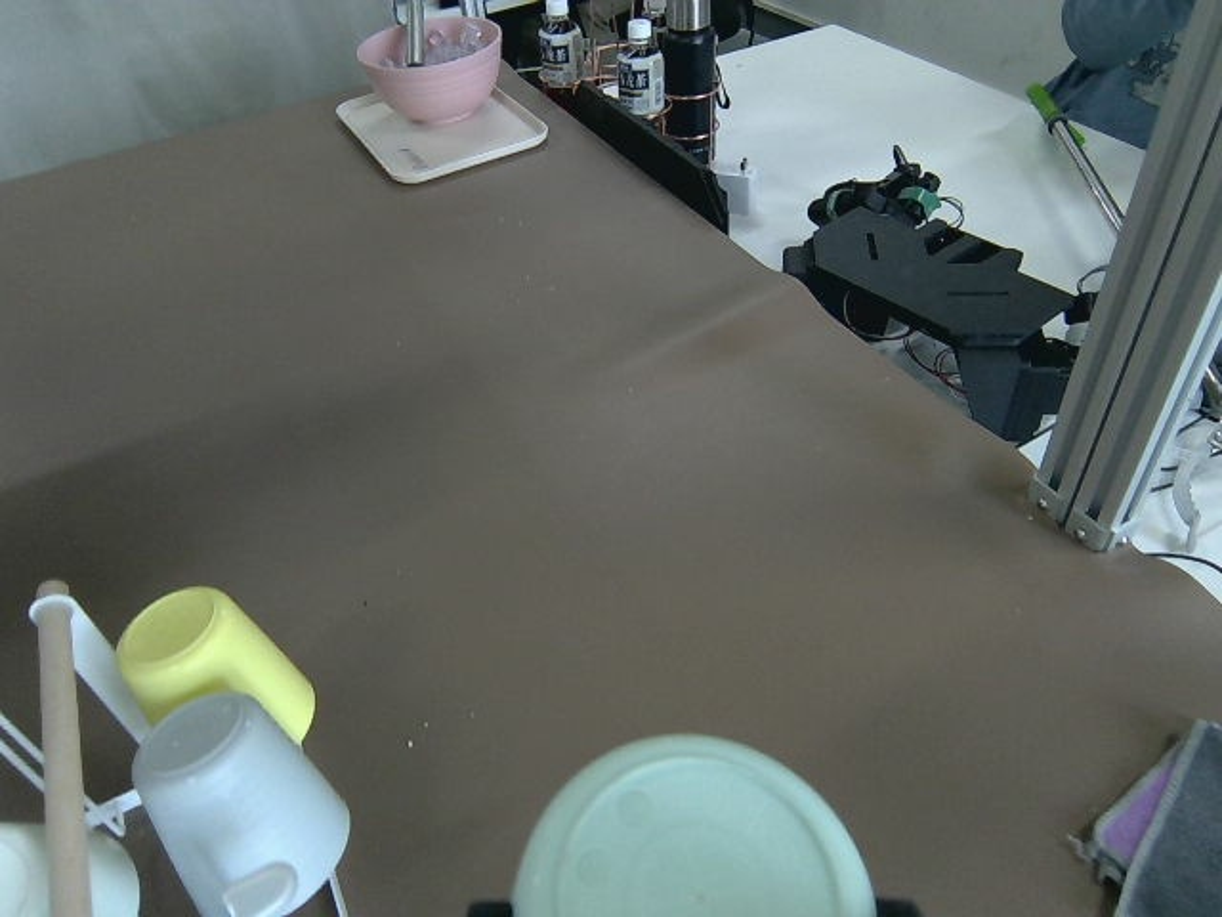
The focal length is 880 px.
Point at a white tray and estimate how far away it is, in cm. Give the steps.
Pixel: (413, 151)
Edges: (361, 140), (546, 131)
Span in pixels = sqrt((546 - 361)**2 + (140 - 131)**2) = 185 px
Actual span ~ 25.8 cm
Depth = focal length * actual span / span in pixels = 880 * 25.8 / 185 = 122.7 cm
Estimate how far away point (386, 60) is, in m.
1.279
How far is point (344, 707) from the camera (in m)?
0.570
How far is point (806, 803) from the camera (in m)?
0.146
